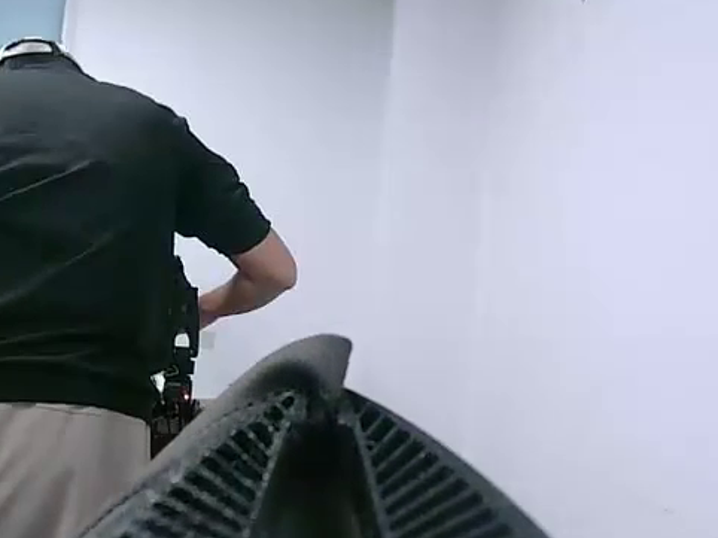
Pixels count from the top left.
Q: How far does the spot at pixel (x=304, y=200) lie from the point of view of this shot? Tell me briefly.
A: About 163.8 cm.
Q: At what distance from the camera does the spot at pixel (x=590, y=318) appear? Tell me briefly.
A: The camera is 96.2 cm from the spot at pixel (x=590, y=318).
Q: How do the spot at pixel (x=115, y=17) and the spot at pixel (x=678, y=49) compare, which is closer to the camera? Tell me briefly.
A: It looks like the spot at pixel (x=678, y=49) is nearer.
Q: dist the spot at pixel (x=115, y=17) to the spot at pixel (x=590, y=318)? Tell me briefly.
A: Somewhere around 134.1 cm.
